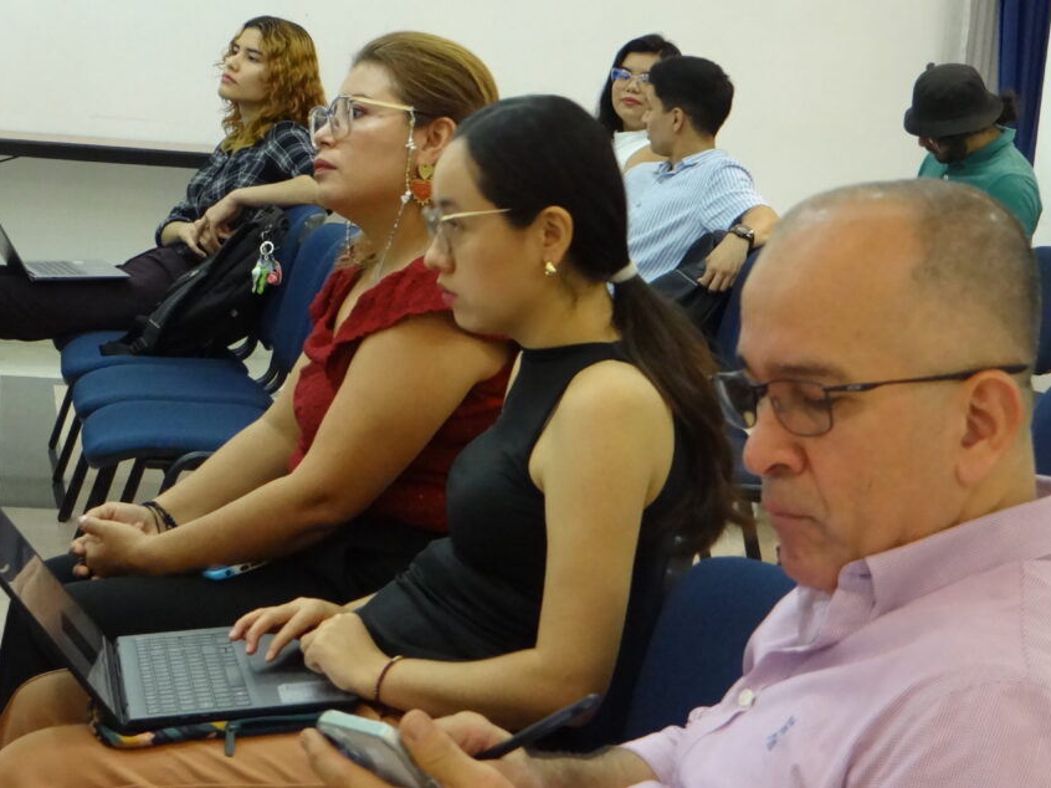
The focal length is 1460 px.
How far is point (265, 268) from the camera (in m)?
3.762
